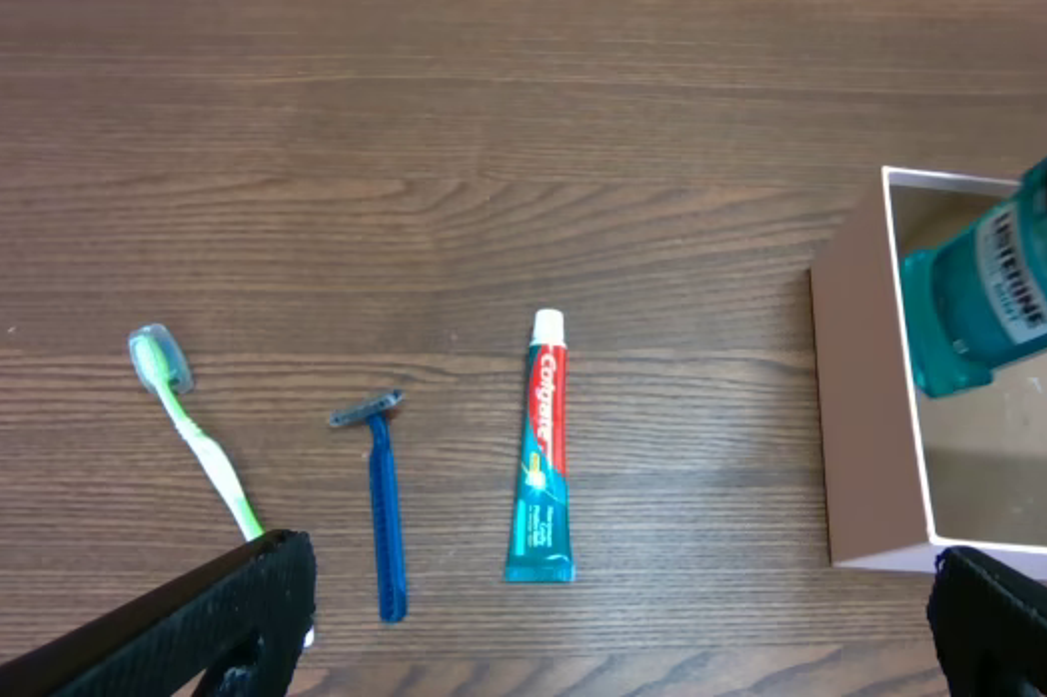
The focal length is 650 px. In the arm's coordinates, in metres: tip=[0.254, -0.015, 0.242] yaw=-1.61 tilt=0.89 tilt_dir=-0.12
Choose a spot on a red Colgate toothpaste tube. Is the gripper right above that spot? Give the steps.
Red Colgate toothpaste tube: pixel (540, 556)
Going straight down, the gripper lands at: (563, 616)
Error right in the picture ≈ -0.013 m
Error up in the picture ≈ 0.028 m
Picture right, in the arm's axes = (cos(yaw), sin(yaw)) = (cos(-1.61), sin(-1.61)) = (-0.039, -0.999)
Picture up, in the arm's axes = (-sin(yaw), cos(yaw)) = (0.999, -0.039)
Move = error right * picture right + error up * picture up = -0.013 * (-0.039, -0.999) + 0.028 * (0.999, -0.039) = (0.028, 0.012) m
Goal = tip + move = (0.254, -0.015) + (0.028, 0.012) = (0.282, -0.003) m
Distance to move = sqrt(0.028^2 + 0.012^2) = 0.030 m
Lined up (within 0.02 m)? 0.030 >= 0.02, so no
